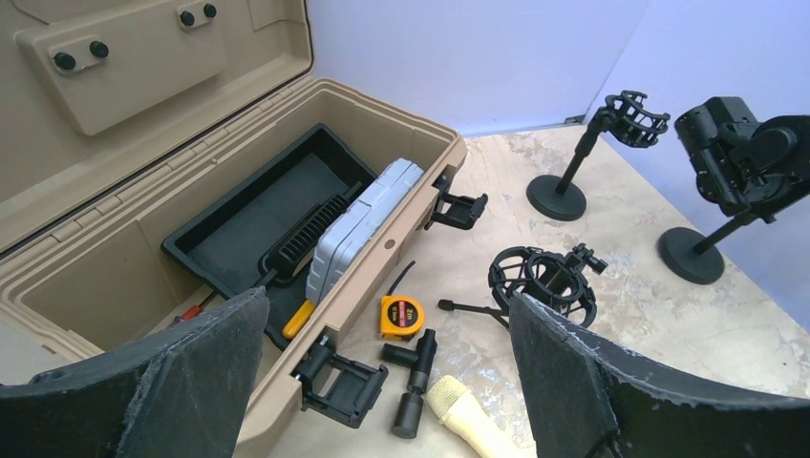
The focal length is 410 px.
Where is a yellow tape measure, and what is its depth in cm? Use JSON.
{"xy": [400, 309], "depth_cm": 53.1}
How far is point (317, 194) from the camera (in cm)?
58.6
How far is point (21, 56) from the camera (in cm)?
31.2
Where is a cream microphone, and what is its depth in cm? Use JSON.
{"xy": [454, 405], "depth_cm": 43.5}
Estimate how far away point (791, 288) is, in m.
0.67
